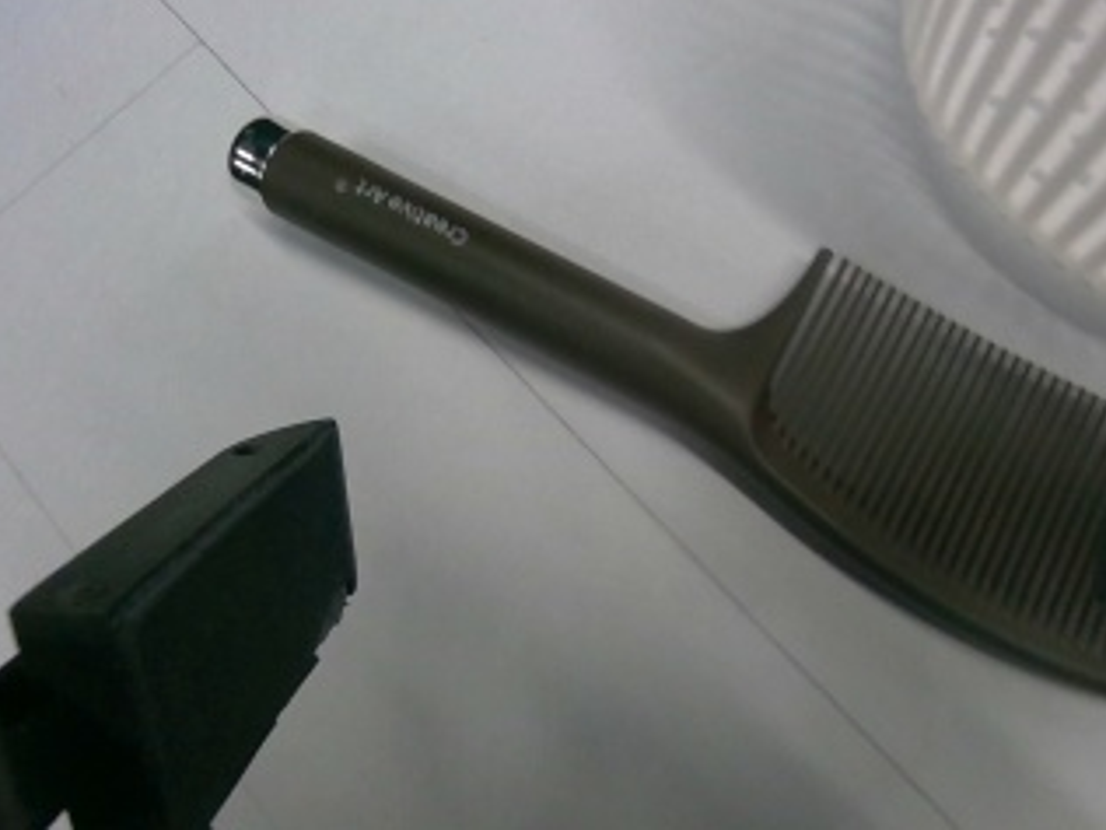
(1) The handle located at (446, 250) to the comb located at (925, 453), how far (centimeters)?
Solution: distance from the handle located at (446, 250) to the comb located at (925, 453) is roughly 9.6 centimeters
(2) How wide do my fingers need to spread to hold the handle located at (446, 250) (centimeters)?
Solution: Side to side, the width of the handle located at (446, 250) is about 1.6 centimeters.
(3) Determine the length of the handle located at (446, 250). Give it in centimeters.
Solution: End to end, the handle located at (446, 250) spans about 10.8 centimeters.
